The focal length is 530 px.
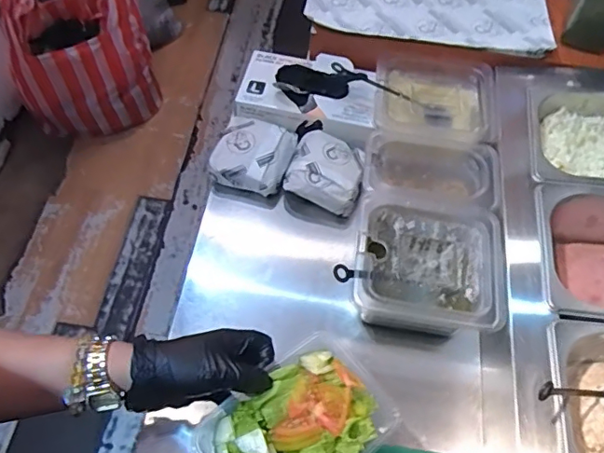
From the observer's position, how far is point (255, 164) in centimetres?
74.3

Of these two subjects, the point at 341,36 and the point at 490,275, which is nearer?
the point at 490,275

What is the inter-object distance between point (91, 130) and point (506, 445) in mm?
1611

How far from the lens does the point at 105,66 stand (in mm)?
1595

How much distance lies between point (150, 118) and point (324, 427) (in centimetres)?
154.9

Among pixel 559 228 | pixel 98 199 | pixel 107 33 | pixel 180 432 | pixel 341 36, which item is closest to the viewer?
pixel 180 432

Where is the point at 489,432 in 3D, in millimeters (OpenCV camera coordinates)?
(219, 240, 621)

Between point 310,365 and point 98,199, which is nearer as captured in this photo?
point 310,365

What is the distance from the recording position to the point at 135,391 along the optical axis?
45.3cm

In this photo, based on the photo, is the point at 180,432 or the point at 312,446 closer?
the point at 312,446

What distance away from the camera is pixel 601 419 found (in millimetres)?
568

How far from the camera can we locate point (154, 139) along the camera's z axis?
181.9cm

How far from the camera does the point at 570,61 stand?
0.79 meters

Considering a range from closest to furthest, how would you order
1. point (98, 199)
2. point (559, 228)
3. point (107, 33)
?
point (559, 228), point (107, 33), point (98, 199)

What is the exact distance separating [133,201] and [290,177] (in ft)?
3.58

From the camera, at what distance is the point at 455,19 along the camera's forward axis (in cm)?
80.6

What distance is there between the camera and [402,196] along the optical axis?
0.67 meters

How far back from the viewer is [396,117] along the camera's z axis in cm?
76.2

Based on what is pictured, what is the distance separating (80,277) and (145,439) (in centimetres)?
109.6

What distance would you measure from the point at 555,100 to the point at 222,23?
5.503 ft

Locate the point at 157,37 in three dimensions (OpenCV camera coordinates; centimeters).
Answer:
(-54.2, -71.0, 200.3)

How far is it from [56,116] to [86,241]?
44.4 centimetres

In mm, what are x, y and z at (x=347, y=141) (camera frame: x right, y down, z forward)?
(67, -126, 784)
